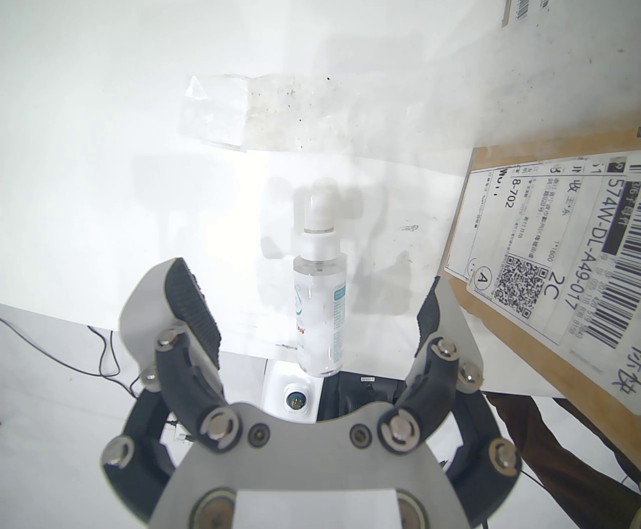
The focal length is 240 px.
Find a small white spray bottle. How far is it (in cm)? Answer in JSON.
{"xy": [321, 265], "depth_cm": 16.8}
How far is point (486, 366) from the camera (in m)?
0.234
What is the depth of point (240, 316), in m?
0.215
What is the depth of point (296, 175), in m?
0.174
